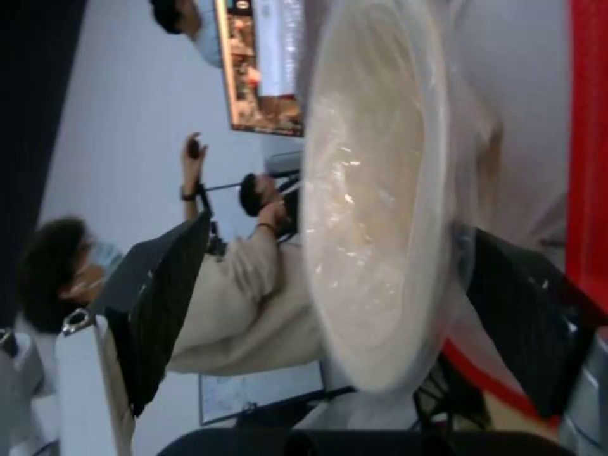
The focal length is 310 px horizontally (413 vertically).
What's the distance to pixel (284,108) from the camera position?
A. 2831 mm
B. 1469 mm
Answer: B.
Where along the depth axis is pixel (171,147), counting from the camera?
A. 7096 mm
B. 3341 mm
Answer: B.
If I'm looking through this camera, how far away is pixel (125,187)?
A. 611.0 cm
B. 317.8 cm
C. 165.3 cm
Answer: B.
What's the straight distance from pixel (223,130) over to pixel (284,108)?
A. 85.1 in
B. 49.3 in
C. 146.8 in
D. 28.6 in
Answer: A.
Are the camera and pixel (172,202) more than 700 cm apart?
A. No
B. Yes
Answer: A.
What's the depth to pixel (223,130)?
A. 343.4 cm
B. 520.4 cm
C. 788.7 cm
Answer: A.
